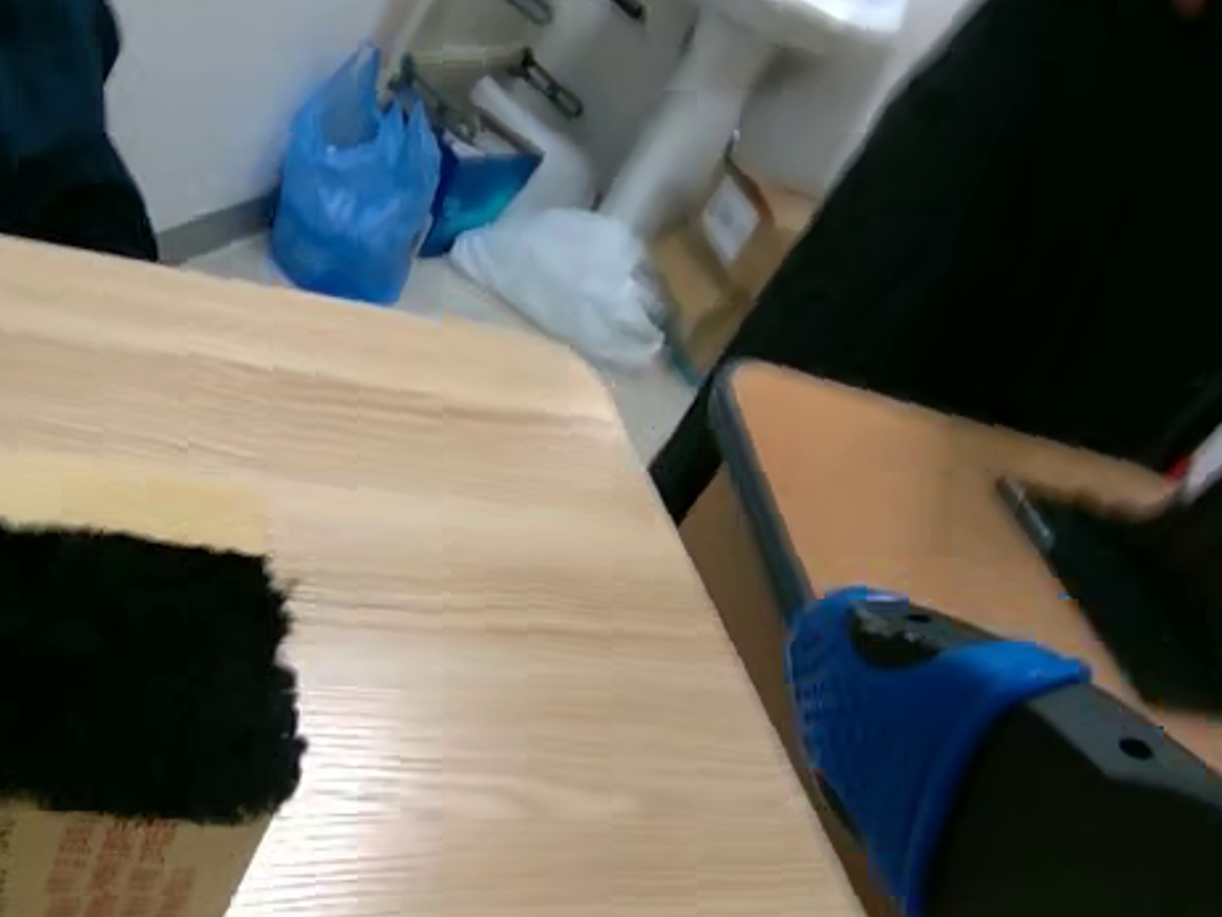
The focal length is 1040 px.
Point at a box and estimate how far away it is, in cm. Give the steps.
Position in the image: (722, 253)
Endpoints: (671, 321), (764, 183)
Span in the image = √((764 - 671)² + (321 - 183)²) = 166 px
Actual span ≈ 31.0 cm
Depth = focal length × actual span / span in the image = 1040 × 31.0 / 166 = 194.2 cm
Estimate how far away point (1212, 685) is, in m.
0.62
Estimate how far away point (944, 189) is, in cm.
80.2
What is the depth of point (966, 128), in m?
0.78
